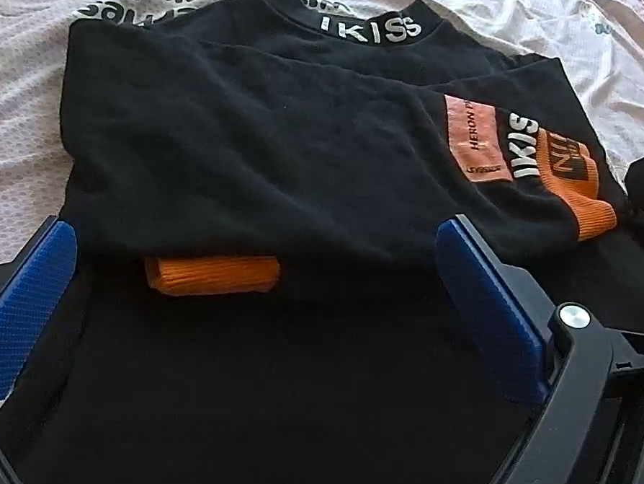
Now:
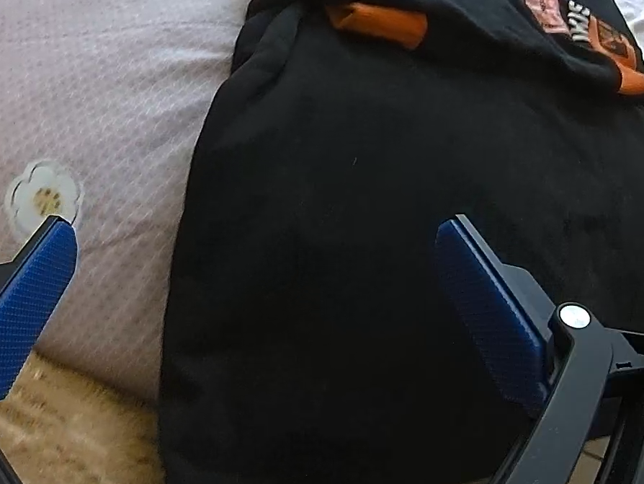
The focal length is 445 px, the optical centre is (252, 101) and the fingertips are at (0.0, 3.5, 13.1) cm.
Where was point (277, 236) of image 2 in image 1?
out of view
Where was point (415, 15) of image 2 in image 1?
[257, 260]
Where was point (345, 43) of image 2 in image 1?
[165, 313]
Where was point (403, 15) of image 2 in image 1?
[239, 264]
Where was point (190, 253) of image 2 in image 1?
out of view
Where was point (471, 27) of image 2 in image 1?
[347, 253]
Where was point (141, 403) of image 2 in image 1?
out of view
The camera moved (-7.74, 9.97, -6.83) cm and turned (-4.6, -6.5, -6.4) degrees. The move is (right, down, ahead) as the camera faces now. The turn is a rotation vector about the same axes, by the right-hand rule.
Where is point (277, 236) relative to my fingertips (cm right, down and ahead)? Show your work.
Same point in image 1: out of view, so can't triangulate
Depth: about 15.6 cm
Right of the camera: about 0.9 cm
Down from the camera: about 4.9 cm
Offset = (right, down, depth) - fingertips = (0.9, 4.9, 15.6) - (0.0, 3.5, 13.1) = (0.9, 1.4, 2.5) cm
Between the fingers? no
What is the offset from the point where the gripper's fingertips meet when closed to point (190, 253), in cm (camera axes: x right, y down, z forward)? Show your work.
Same point in image 1: out of view, so can't triangulate
Depth: about 14.8 cm
Right of the camera: about -2.2 cm
Down from the camera: about 5.3 cm
Offset = (right, down, depth) - fingertips = (-2.2, 5.3, 14.8) - (0.0, 3.5, 13.1) = (-2.2, 1.8, 1.7) cm
Between the fingers? no
